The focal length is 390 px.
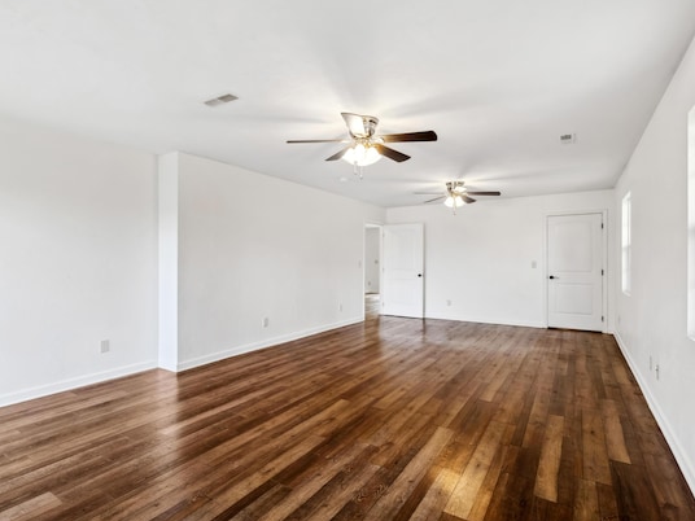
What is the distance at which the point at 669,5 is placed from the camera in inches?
77.8

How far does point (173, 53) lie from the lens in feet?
7.33

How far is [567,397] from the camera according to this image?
3652 millimetres

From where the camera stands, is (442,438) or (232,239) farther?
(232,239)

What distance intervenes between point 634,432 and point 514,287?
470 centimetres

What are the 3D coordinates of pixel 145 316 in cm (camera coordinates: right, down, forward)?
(-231, 65, 426)

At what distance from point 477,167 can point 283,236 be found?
2834 millimetres

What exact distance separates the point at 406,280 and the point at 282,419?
5.73 metres

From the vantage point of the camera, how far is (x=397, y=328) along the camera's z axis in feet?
23.0

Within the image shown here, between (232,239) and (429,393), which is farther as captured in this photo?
(232,239)

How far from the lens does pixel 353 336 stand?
20.6ft

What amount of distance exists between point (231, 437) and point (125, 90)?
2.60 m

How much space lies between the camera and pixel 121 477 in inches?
84.3

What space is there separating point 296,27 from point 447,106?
58.7 inches

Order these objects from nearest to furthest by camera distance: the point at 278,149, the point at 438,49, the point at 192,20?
1. the point at 192,20
2. the point at 438,49
3. the point at 278,149

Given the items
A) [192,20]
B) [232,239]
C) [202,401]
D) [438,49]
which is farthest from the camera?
[232,239]

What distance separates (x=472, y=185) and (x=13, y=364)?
20.0 ft

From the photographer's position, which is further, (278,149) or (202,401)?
(278,149)

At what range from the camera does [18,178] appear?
10.6ft

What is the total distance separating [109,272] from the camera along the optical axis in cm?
391

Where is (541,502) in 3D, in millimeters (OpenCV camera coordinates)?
(990, 1247, 2055)

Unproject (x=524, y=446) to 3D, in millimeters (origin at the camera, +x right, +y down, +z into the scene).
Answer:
(1178, 1252, 2676)

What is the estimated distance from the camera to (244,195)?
5102mm
